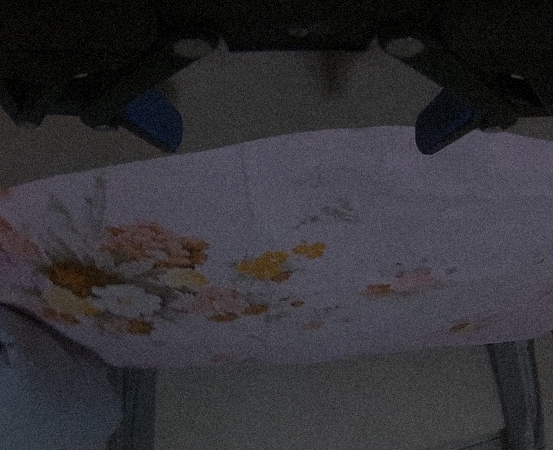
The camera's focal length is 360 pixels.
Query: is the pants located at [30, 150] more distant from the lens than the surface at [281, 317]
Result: no
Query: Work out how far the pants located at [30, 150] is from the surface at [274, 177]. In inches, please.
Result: 8.2
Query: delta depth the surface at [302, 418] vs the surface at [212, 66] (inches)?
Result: 43.0
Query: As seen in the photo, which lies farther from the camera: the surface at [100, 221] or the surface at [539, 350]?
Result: surface at [539, 350]
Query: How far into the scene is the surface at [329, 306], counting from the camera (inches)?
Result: 22.1
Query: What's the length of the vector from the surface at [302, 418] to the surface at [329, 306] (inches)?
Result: 38.2
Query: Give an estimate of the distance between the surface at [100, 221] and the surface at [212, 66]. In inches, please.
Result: 8.4
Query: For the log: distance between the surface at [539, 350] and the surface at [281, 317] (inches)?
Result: 59.5
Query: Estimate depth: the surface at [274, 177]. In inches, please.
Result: 11.5
